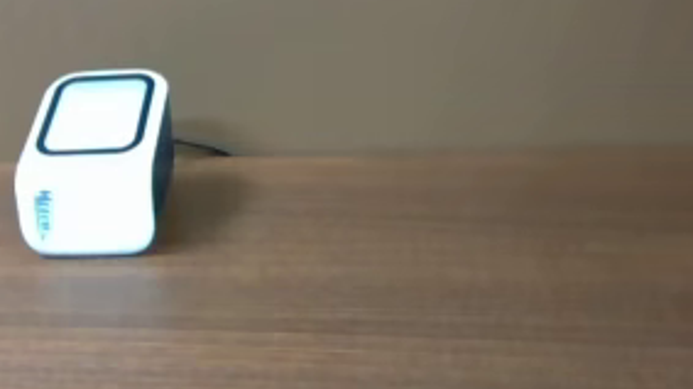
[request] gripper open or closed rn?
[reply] can't tell, gripper isn't in view
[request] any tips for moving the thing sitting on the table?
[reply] Lift it gently and don't pull it far, since a cable seems to run out behind it.
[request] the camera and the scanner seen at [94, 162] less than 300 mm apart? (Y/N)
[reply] N
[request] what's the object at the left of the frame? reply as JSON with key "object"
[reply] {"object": "white boxy device with a dark-framed square panel"}
